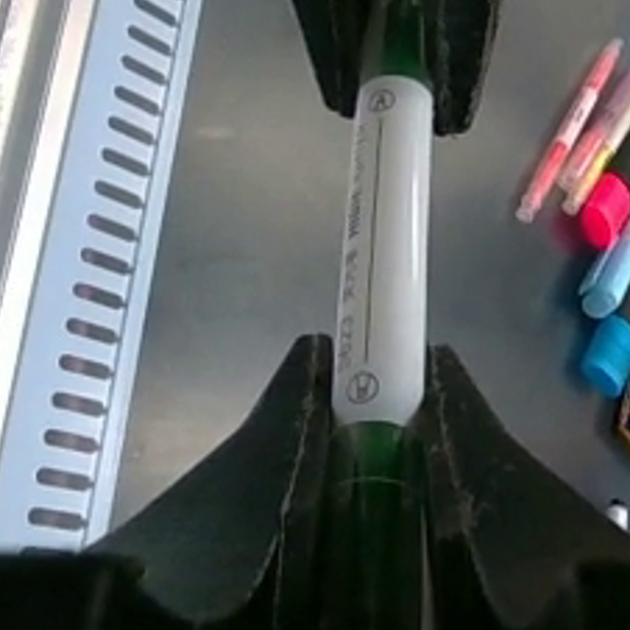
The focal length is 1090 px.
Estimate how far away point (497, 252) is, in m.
0.496
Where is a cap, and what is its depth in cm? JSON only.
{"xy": [611, 352], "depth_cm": 54.0}
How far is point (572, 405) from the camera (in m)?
0.529
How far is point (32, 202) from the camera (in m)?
0.318
